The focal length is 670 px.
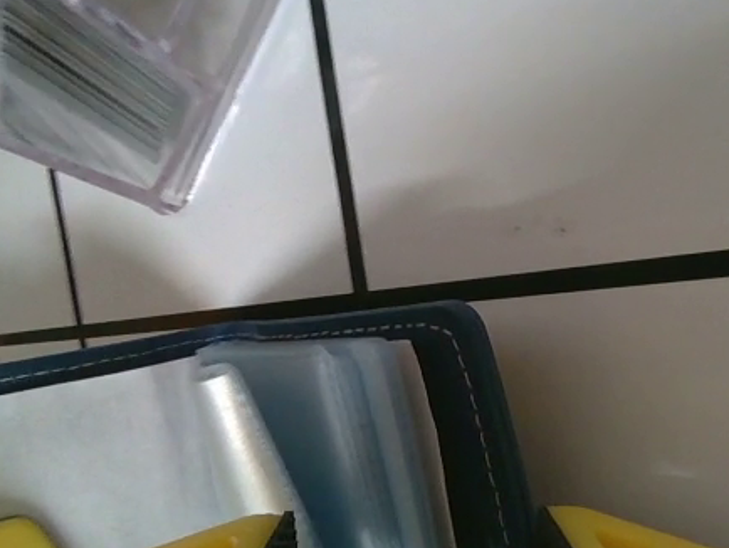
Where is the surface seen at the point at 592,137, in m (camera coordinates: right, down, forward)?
(0.036, -0.021, 0.103)

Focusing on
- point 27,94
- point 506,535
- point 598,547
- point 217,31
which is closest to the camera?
point 598,547

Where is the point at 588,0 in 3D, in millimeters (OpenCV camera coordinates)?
(34, -42, 101)

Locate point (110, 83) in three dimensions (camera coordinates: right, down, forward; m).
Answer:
(-0.047, -0.035, 0.127)

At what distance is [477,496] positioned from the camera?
0.320ft

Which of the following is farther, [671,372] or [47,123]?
[47,123]

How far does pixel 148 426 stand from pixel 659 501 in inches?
3.73

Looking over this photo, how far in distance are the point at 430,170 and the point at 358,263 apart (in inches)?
0.95

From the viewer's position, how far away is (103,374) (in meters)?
0.131

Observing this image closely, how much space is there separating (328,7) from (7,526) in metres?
0.117

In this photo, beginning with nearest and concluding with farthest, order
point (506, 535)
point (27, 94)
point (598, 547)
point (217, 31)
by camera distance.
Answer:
point (598, 547), point (506, 535), point (27, 94), point (217, 31)

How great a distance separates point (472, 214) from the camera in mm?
116

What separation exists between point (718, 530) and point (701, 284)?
1.51 inches

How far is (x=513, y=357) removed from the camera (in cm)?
11.5

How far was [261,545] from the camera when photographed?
0.259 ft

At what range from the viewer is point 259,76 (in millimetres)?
141

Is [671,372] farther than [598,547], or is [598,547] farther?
[671,372]

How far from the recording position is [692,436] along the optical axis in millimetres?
98

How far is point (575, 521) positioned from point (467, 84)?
0.237ft

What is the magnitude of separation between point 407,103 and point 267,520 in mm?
75

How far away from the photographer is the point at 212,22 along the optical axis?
138 millimetres

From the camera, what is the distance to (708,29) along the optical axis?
0.092m

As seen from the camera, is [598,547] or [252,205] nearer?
[598,547]
